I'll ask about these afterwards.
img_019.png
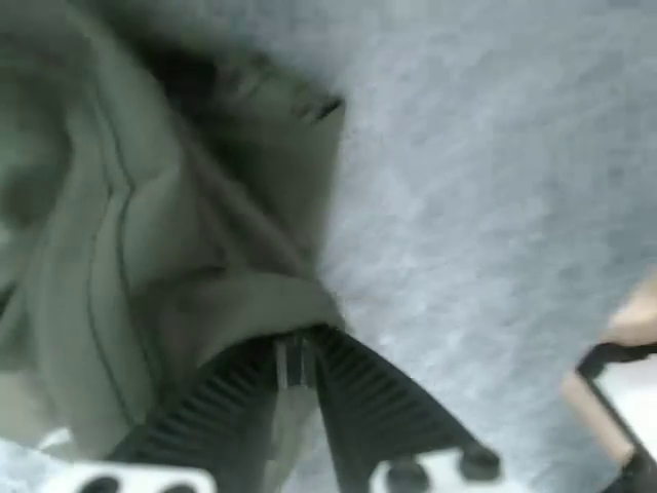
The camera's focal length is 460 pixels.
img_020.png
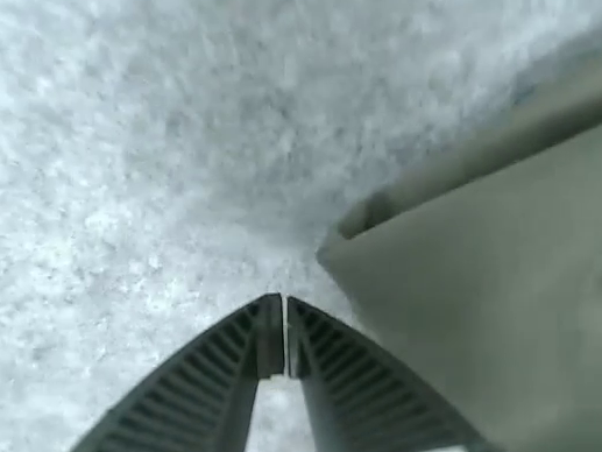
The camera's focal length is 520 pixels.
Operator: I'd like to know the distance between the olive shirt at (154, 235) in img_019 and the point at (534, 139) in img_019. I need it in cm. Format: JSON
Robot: {"value_cm": 11.4}
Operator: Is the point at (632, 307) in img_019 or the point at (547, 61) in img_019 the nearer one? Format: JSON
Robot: {"value": "point at (547, 61) in img_019"}
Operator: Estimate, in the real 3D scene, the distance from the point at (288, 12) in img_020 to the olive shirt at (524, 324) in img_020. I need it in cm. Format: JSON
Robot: {"value_cm": 10.4}
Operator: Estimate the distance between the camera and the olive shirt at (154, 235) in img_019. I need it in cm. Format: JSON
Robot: {"value_cm": 12.9}
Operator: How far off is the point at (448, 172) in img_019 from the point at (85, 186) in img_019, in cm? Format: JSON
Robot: {"value_cm": 10.6}
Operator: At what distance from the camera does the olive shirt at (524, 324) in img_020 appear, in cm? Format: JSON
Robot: {"value_cm": 14.5}
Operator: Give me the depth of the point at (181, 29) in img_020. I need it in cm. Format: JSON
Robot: {"value_cm": 13.1}
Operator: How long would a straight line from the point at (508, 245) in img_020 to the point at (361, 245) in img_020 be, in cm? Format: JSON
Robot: {"value_cm": 3.9}
